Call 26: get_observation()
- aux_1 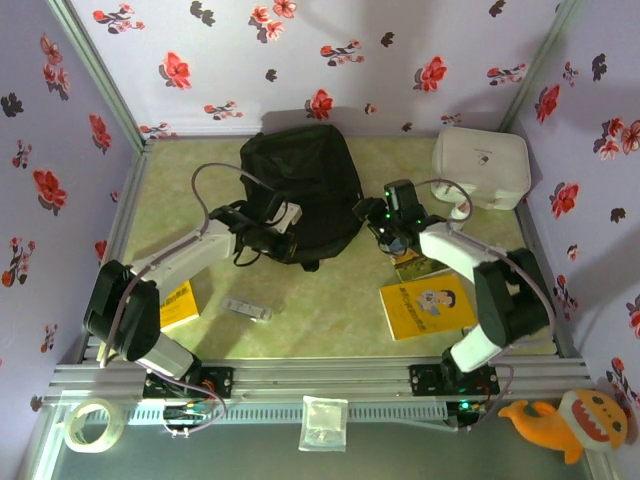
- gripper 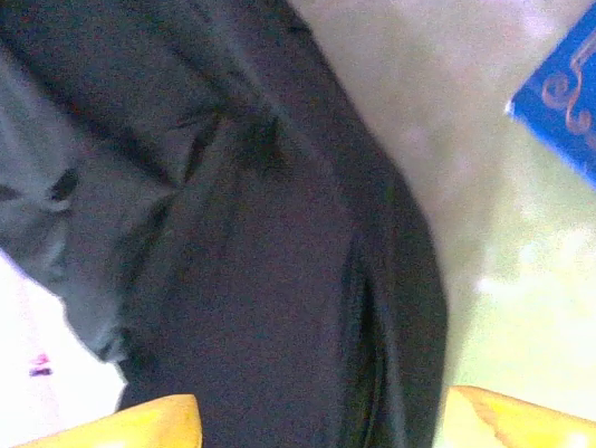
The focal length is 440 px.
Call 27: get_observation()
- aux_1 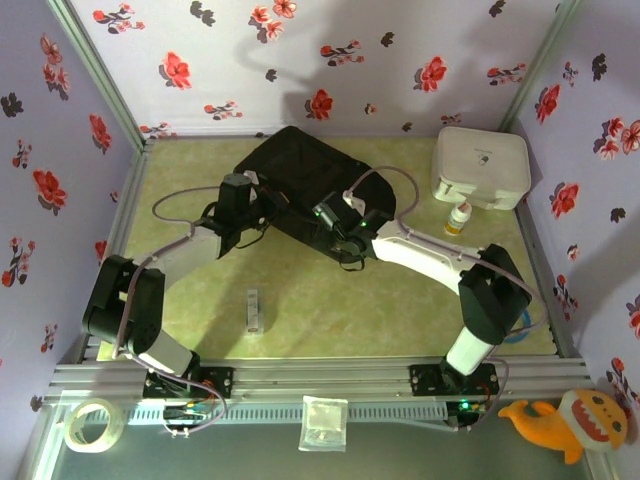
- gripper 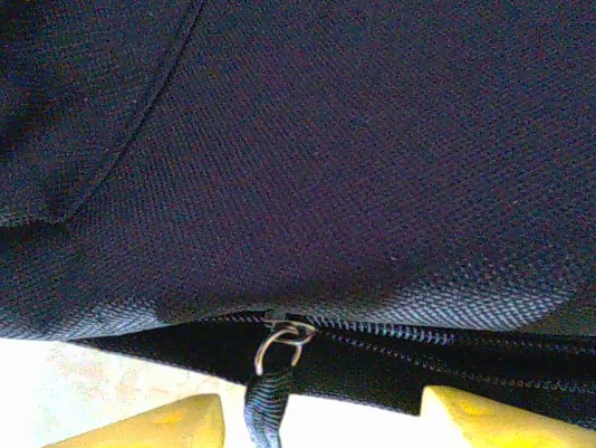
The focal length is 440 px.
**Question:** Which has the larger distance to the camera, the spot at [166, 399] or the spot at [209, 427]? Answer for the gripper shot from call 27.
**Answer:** The spot at [166, 399]

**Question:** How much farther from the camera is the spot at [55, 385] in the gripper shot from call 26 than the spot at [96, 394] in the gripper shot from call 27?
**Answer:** 394mm

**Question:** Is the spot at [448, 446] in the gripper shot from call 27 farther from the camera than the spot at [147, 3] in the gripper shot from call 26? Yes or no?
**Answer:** No

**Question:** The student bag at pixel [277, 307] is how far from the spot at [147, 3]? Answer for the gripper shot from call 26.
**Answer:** About 162mm

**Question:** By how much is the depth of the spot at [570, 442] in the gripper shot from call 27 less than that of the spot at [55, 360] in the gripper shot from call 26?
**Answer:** 558mm

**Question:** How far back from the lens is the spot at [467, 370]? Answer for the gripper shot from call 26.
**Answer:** About 164mm

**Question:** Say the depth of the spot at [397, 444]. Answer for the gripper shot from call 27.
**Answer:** About 187mm

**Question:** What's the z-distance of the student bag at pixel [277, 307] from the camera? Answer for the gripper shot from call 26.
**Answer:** About 208mm

